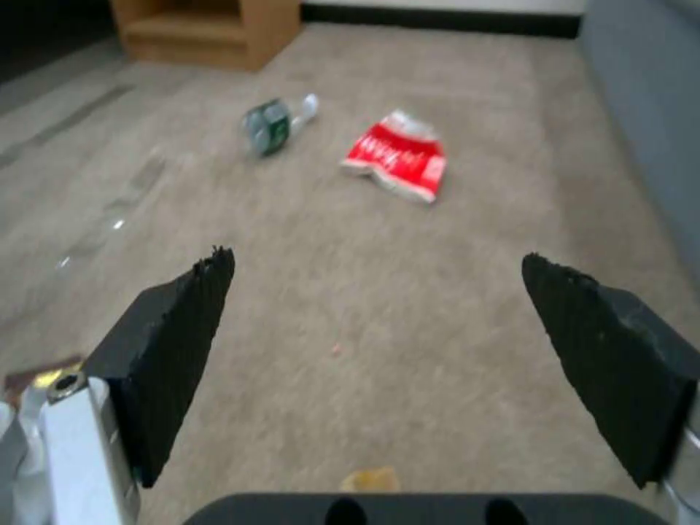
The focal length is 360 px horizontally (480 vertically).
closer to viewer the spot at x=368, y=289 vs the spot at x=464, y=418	the spot at x=464, y=418
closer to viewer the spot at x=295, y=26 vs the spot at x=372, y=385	the spot at x=372, y=385
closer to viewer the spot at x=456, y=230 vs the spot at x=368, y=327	the spot at x=368, y=327
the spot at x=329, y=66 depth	0.92m
